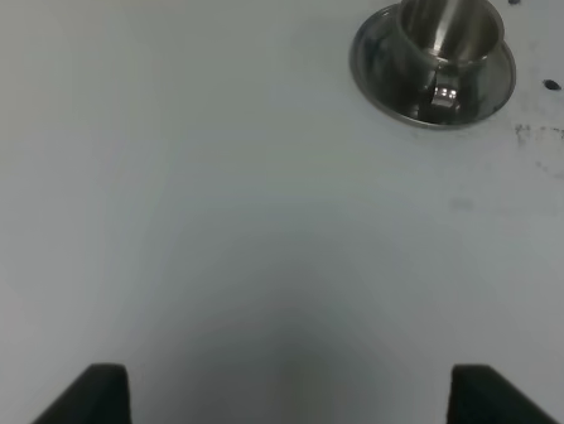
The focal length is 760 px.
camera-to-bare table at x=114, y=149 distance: 43.4 centimetres.
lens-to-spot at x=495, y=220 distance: 43.1 centimetres.
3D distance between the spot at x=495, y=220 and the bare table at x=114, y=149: 21.8 centimetres.
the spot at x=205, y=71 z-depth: 47.6 centimetres.
